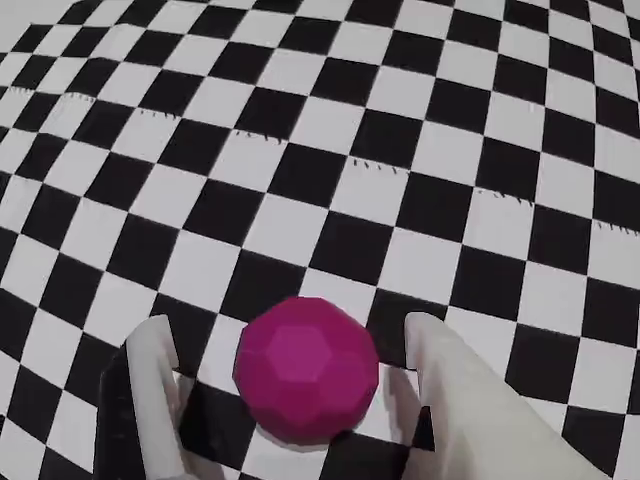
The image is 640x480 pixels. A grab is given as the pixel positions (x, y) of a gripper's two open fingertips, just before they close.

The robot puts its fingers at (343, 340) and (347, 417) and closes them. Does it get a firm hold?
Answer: No

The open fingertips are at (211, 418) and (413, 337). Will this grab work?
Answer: Yes

